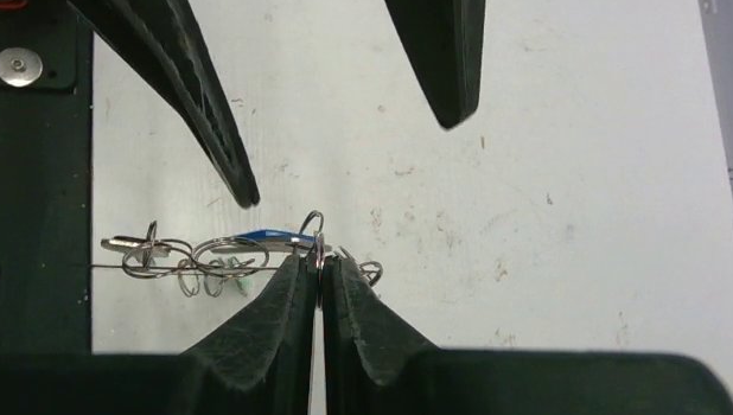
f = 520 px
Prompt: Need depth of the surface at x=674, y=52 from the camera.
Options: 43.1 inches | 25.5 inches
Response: 25.5 inches

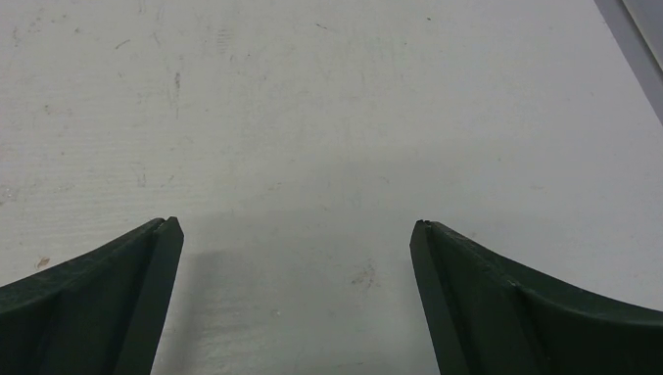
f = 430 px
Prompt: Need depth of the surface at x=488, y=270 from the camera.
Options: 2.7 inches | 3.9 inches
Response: 3.9 inches

